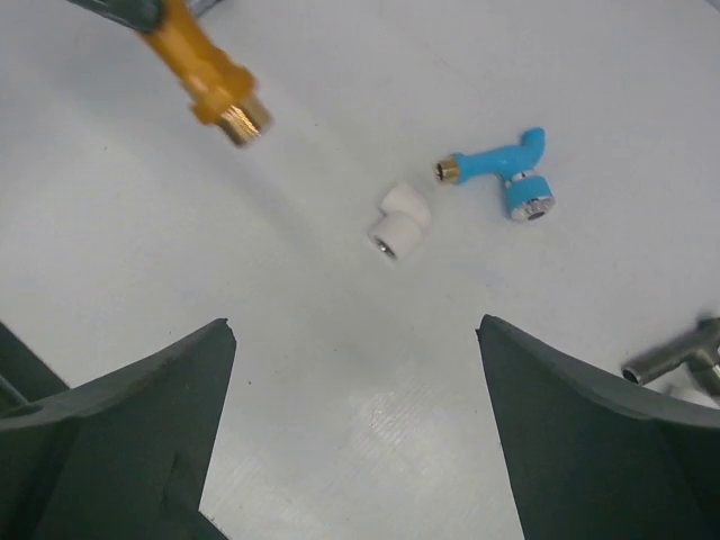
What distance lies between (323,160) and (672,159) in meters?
0.343

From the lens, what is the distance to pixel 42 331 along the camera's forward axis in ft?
1.182

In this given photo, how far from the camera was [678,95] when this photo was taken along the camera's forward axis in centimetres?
44.0

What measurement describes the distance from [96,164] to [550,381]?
1.375 ft

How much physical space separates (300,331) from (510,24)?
14.55 inches

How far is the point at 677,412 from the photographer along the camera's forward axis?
0.072 m

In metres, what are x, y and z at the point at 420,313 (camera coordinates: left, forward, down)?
(-0.052, 0.385, 0.033)

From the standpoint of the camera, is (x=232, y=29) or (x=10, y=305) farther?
(x=232, y=29)

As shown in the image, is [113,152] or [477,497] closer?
[477,497]

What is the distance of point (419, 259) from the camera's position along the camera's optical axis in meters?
0.393

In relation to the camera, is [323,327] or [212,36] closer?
[323,327]

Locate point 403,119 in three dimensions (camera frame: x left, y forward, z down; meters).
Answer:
(-0.040, 0.415, -0.148)

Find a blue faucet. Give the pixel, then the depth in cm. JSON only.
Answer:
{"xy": [501, 169], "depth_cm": 39.4}

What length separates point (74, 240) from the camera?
1.226 feet

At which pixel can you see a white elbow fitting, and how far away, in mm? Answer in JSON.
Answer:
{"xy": [399, 223], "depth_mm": 364}

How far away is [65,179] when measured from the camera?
38.2 cm

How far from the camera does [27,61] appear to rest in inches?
15.64

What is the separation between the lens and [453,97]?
42.3 centimetres

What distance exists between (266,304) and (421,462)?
186mm
